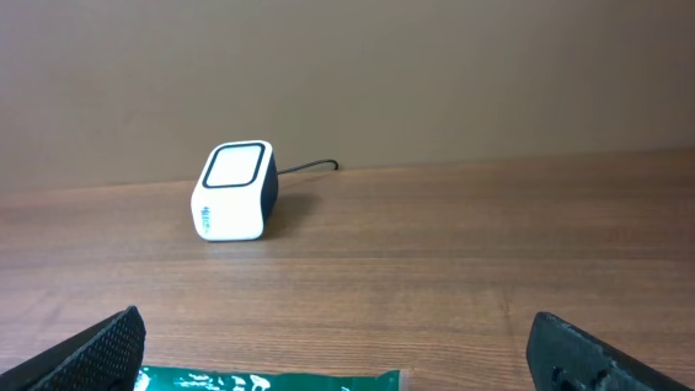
Question: What distance separates the spot at <556, 102> from the camera? Give it in inches.
Answer: around 22 in

Question: Depth check: is the spot at <26, 341> in front of the spot at <326, 126> from the camera's point of view? (yes/no)
Answer: yes

Question: Report the depth value at the spot at <14, 308>. Give it in inches.
Answer: around 17 in

Question: What's the distance to the spot at <514, 348> from the camera position? Give it in inches.
Answer: around 12 in

Question: camera to the spot at <447, 118> distance pls
Give it in inches.
Answer: around 23 in

Question: I'd like the distance from the camera to the spot at <592, 14>. Give it in inches.
Answer: around 19 in

Question: What is the direct line distance between the spot at <26, 341> and the spot at <326, 126>? Give it in inches.
Answer: around 17 in

